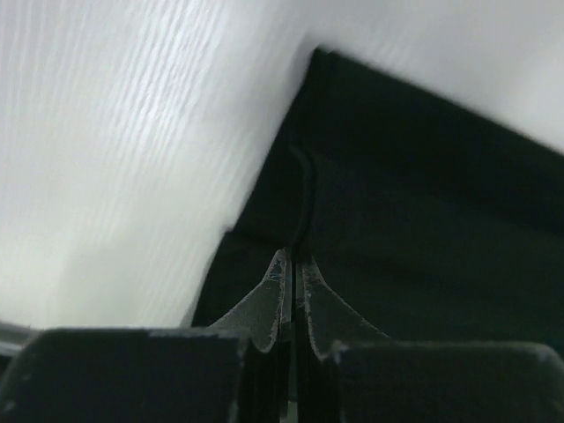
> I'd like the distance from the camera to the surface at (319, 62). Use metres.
Around 0.178 metres.
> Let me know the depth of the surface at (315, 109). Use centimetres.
Around 19.0 centimetres.
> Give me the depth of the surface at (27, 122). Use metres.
Around 0.184 metres.
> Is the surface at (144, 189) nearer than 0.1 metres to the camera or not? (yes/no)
No.
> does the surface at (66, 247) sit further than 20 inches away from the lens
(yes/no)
No.
